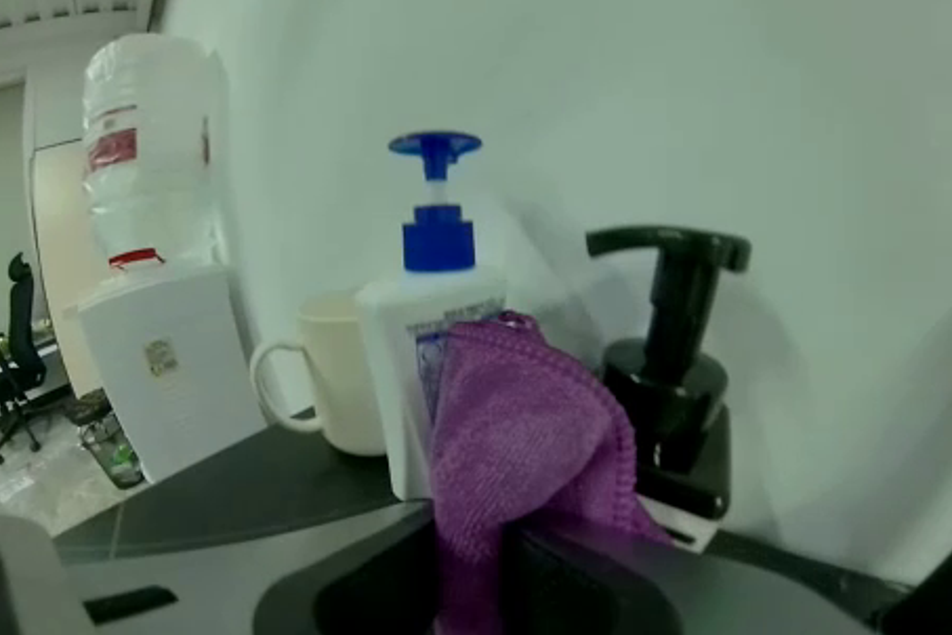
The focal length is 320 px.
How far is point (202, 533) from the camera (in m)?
0.126
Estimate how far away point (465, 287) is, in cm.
12.1
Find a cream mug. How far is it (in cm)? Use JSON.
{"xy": [330, 350], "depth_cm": 15.4}
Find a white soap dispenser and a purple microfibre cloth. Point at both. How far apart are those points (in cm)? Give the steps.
White soap dispenser: at (406, 314), depth ≈ 11.3 cm
Purple microfibre cloth: at (528, 434), depth ≈ 9.4 cm
Offset in the image plane ≈ 5.6 cm
Depth offset = 11.3 - 9.4 = 1.9 cm
Distance = √(offset in the image plane² + depth offset²) = √(5.6² + 1.9²) = 5.9 cm
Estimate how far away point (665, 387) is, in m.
0.087
